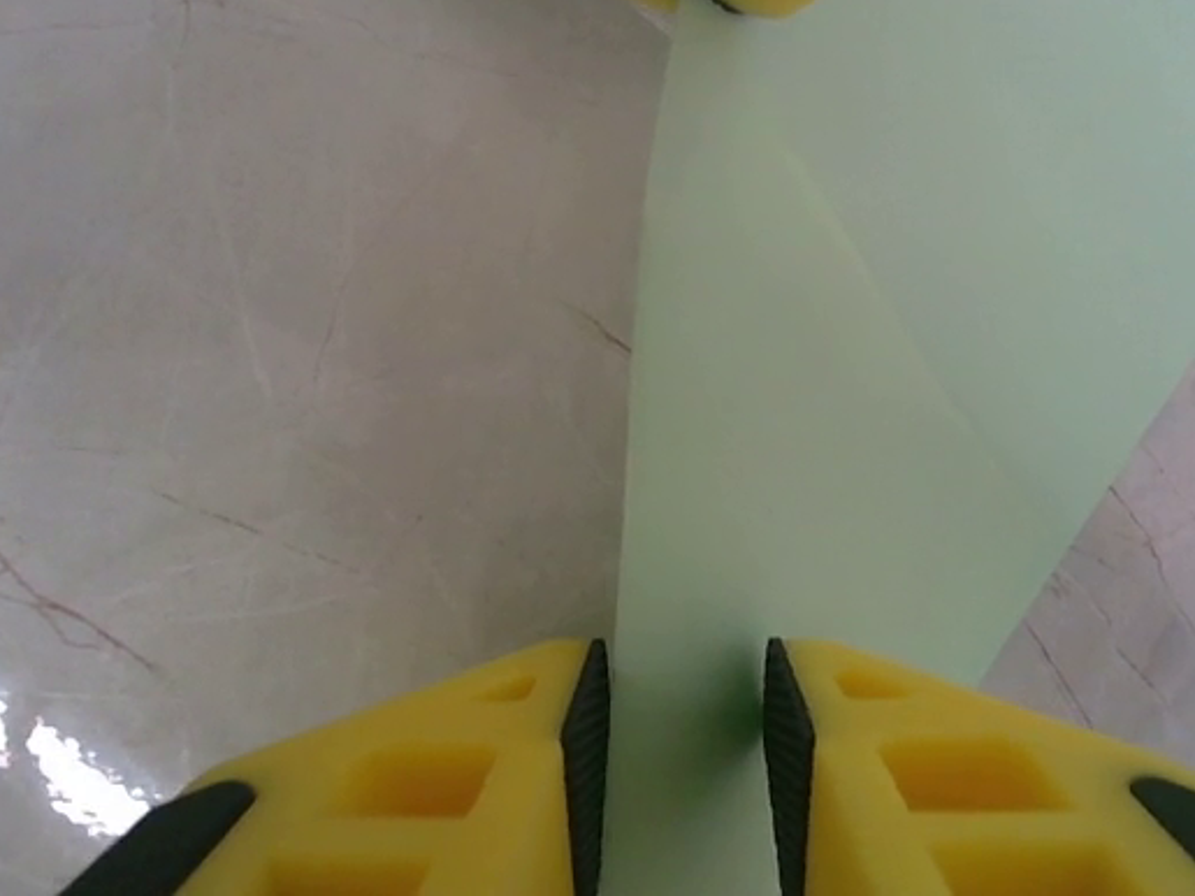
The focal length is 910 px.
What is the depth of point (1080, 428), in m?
0.133
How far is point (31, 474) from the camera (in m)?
0.100
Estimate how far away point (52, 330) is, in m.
0.103
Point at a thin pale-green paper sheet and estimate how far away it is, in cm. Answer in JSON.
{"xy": [966, 200], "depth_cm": 13.2}
